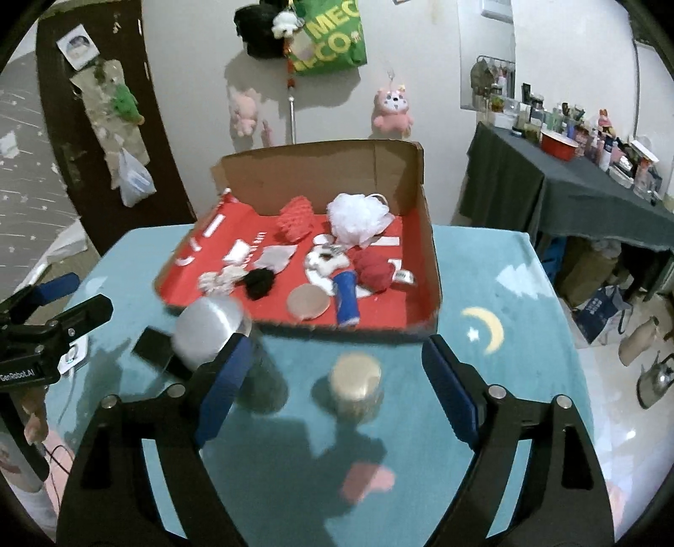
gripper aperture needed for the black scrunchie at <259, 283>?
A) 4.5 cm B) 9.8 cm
A
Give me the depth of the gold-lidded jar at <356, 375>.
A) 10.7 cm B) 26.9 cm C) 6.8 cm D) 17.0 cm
D
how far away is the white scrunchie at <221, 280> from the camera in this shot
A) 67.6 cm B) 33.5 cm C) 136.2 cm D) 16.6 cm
B
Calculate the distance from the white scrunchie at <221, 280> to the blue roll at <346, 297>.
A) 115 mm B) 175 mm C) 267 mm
B
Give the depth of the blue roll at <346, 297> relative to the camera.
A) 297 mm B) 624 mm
A
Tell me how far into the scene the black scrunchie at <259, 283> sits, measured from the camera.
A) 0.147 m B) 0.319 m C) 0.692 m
B
